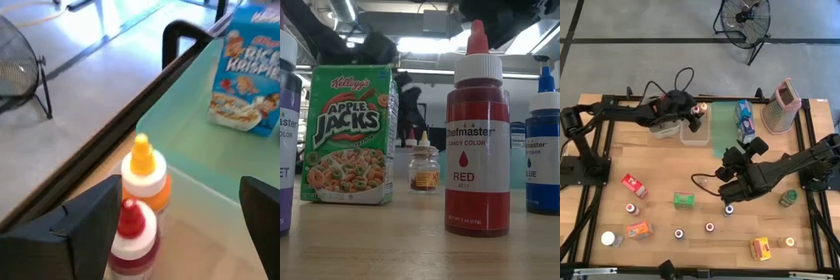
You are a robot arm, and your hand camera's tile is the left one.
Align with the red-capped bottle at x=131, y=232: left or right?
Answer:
Left, no doubt.
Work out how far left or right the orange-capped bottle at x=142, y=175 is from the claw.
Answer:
I'd say 18 millimetres left.
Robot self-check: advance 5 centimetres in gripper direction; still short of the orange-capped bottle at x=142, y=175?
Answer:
No
